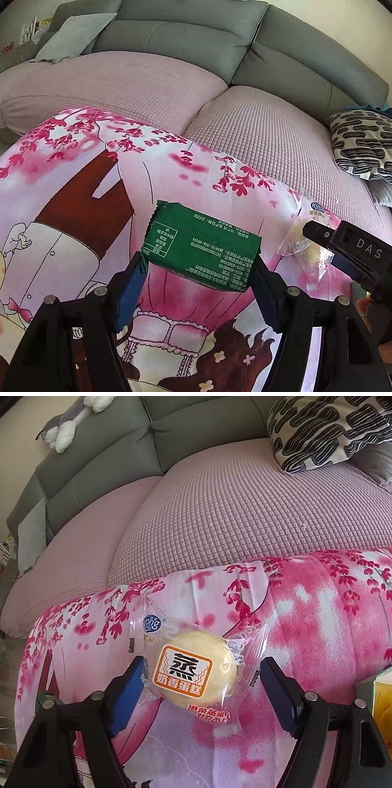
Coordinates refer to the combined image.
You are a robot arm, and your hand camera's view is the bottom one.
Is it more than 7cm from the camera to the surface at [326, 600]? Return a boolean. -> true
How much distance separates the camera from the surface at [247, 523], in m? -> roughly 0.204m
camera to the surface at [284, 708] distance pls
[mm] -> roughly 65mm
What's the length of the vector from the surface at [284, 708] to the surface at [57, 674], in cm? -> roughly 27.1cm
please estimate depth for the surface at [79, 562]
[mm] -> roughly 386mm
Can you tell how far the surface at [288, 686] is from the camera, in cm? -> roughly 7.1cm
